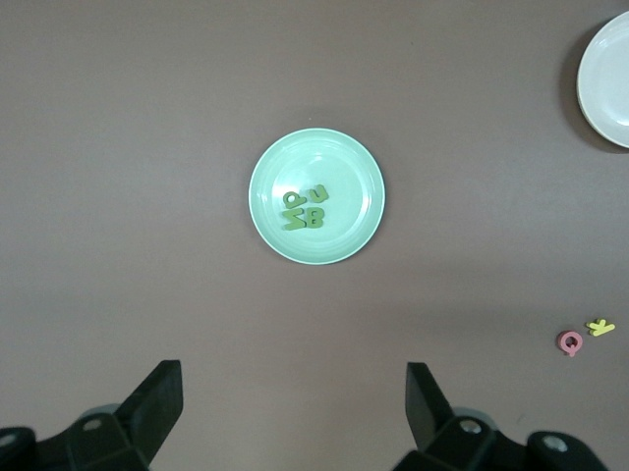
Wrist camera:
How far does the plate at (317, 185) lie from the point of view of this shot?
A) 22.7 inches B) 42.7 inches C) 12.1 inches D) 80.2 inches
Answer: A
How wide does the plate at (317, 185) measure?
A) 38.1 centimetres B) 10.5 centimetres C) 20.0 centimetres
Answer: C
